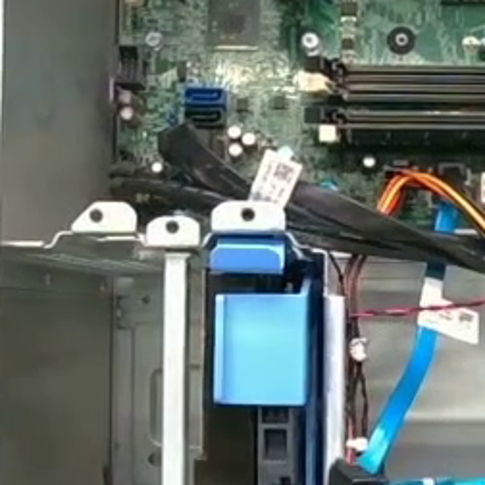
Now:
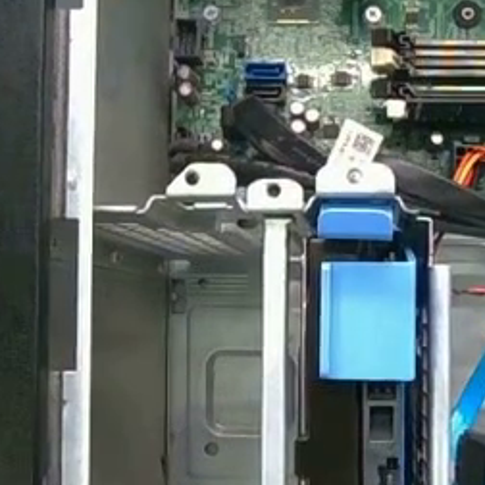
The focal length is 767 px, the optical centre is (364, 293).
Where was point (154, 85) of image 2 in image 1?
[97, 109]
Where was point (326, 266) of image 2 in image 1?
[220, 298]
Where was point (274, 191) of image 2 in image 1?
[172, 228]
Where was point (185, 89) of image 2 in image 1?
[127, 113]
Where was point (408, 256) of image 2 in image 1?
[303, 287]
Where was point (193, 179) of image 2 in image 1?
[97, 217]
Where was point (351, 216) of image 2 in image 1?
[243, 252]
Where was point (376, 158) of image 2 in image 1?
[297, 186]
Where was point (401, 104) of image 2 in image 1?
[332, 130]
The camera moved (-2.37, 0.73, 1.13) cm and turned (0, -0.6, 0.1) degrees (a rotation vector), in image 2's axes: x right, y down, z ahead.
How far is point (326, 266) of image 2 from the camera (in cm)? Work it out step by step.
Same point in image 1: (220, 298)
Lens distortion: small
With the camera's turn undone = (220, 298) rotated by (0, 0.6, -0.1) degrees = (228, 298)
Disparity in x = 228 - 326 = -98 px
Pixels from centre = 228 - 364 = -136 px
Depth = (focal length * move right - pixels from centre * move ahead) / disparity = (767 * (-2.37) - (-136) * 1.13) / (-98) = (-1817.79 - (-153.68)) / (-98) = -1664.11 / (-98) = 17.0 cm
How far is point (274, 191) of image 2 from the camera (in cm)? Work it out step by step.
Same point in image 1: (172, 228)
Lens distortion: small
With the camera's turn undone = (172, 228) rotated by (0, 0.6, -0.1) degrees = (180, 228)
Disparity in x = 180 - 274 = -94 px
Pixels from centre = 180 - 364 = -184 px
Depth = (focal length * move right - pixels from centre * move ahead) / disparity = (767 * (-2.37) - (-184) * 1.13) / (-94) = (-1817.79 - (-207.92)) / (-94) = -1609.87 / (-94) = 17.1 cm
